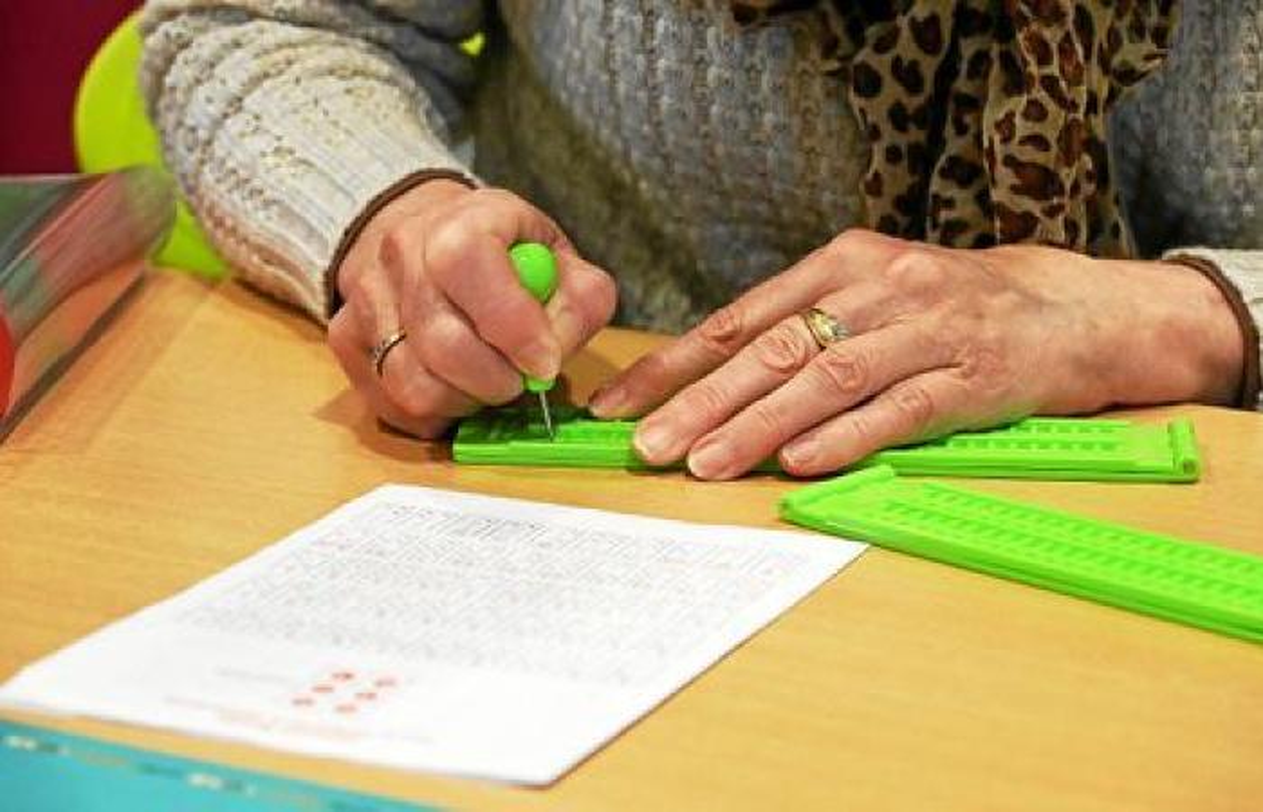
Question: Which one's longer overall, the green braille frame located at (930, 457) or the green plastic stylus? Return JSON.
Answer: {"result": "green braille frame"}

Question: Guess how far the green plastic stylus is from the lens. Give it in cm. Return JSON.
Answer: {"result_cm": 92}

